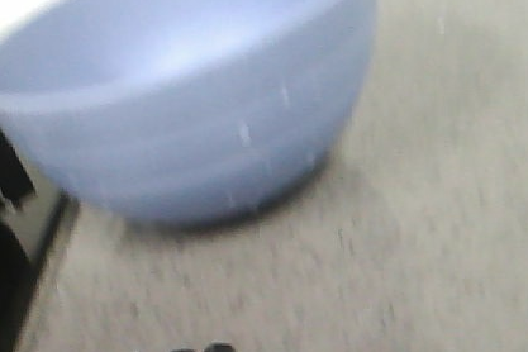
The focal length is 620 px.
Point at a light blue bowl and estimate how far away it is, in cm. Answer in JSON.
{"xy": [160, 101], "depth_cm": 16.5}
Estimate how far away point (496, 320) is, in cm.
16.4
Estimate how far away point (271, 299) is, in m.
0.195
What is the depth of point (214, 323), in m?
0.194
